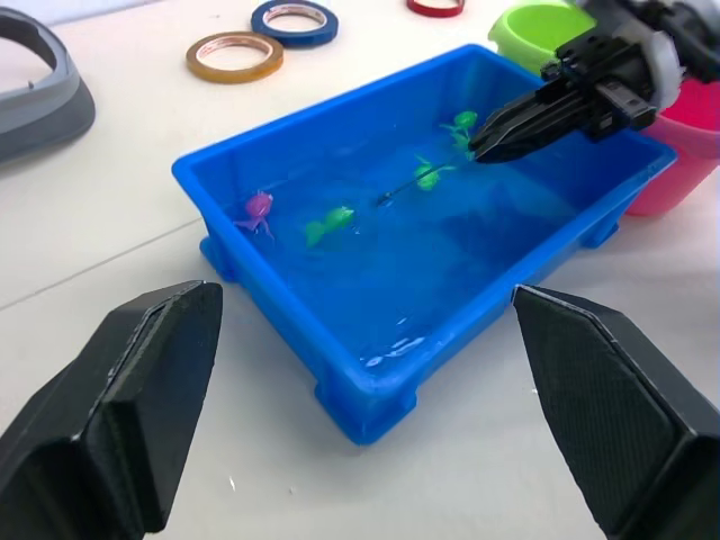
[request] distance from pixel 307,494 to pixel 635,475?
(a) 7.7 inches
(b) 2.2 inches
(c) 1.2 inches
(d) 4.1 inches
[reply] (a)
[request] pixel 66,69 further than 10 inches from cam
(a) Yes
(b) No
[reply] (a)
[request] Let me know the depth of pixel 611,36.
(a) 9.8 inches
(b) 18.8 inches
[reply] (a)
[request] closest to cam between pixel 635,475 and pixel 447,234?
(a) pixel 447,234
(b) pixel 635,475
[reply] (b)
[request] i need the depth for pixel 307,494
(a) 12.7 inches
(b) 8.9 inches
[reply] (b)
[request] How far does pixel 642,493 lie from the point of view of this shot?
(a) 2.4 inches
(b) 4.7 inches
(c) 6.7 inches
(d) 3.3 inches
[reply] (a)
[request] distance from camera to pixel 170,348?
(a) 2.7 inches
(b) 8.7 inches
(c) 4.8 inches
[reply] (a)
